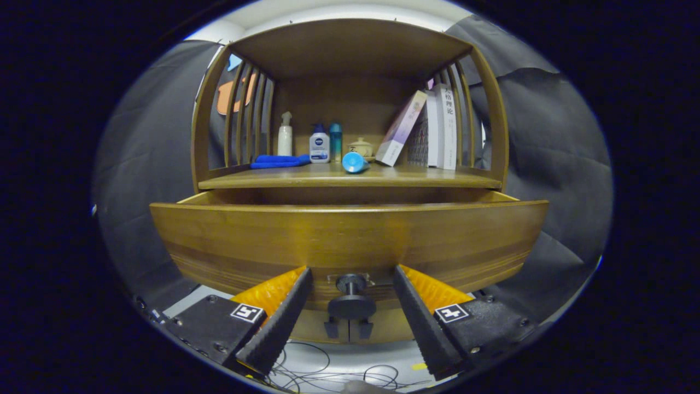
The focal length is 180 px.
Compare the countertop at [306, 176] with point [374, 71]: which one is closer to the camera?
countertop at [306, 176]

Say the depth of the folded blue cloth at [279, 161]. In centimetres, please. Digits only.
39.9

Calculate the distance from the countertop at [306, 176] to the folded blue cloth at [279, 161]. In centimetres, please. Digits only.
21.4

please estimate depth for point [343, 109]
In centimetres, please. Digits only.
49.7

